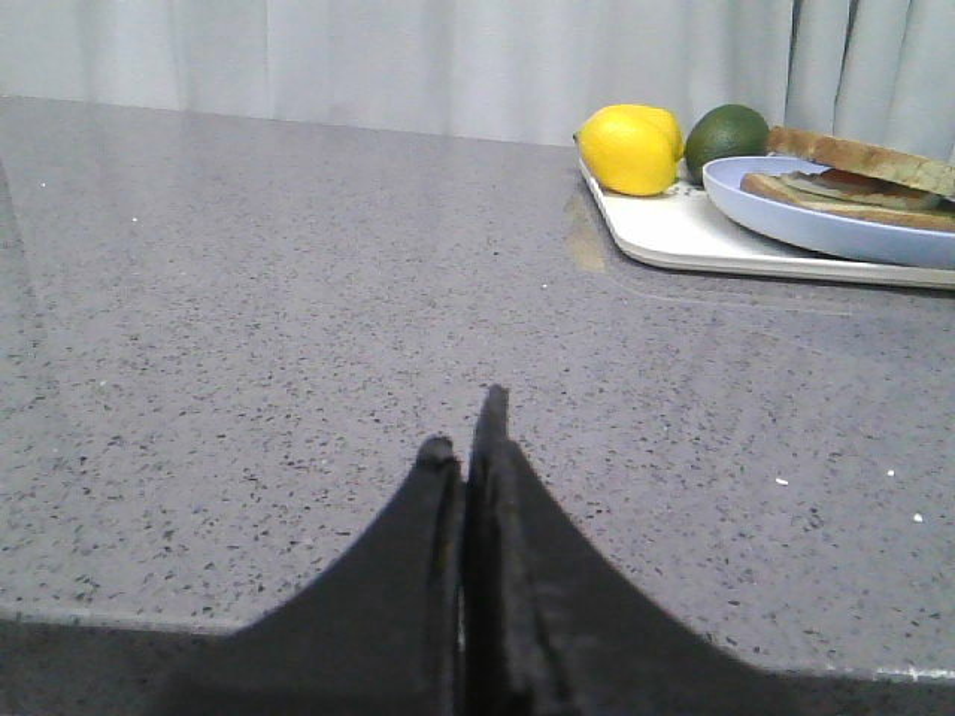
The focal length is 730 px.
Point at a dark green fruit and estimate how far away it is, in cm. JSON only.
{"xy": [727, 137], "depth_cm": 60.9}
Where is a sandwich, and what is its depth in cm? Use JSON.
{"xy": [858, 170], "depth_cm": 48.4}
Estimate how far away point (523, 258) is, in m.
0.447
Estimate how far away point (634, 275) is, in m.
0.436
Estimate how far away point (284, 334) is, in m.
0.331
